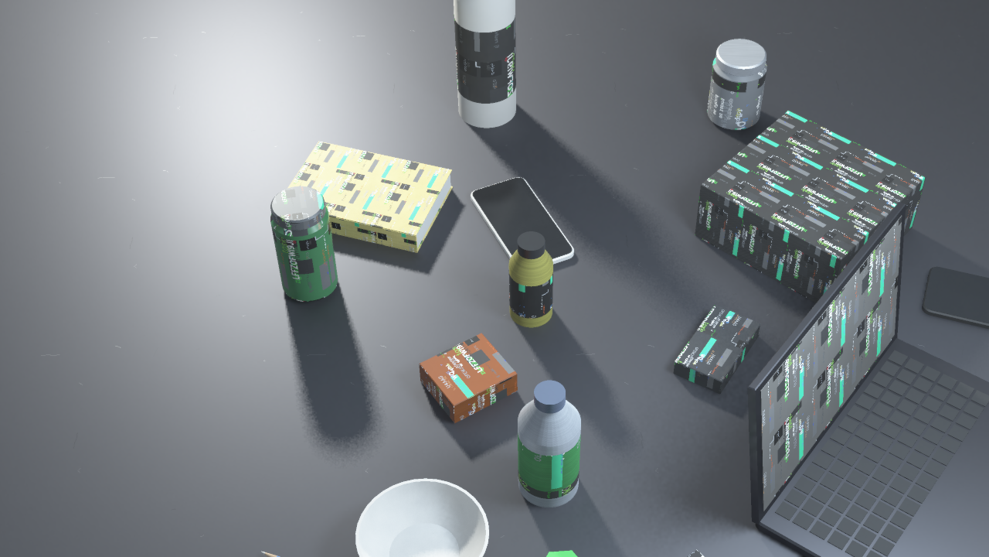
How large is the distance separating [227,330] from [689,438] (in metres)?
0.529

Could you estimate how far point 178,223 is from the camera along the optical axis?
169.0cm

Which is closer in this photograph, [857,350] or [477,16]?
[857,350]

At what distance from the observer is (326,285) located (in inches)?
62.21

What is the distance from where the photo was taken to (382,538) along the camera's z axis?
1.355 meters

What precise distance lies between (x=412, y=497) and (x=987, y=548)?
0.557m

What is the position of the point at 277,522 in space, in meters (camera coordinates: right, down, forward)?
(-0.216, 0.243, 1.382)

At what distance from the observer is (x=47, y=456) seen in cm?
144.5

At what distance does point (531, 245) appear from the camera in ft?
4.894

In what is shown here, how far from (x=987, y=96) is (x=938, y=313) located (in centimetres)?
42.4

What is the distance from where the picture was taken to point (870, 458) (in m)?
1.408

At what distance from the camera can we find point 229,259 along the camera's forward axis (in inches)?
64.74

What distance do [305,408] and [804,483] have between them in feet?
1.722

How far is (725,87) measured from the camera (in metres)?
1.745

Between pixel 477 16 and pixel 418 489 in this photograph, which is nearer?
pixel 418 489

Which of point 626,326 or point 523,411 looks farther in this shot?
point 626,326

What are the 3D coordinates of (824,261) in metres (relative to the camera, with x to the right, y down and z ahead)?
(0.363, -0.019, 1.530)
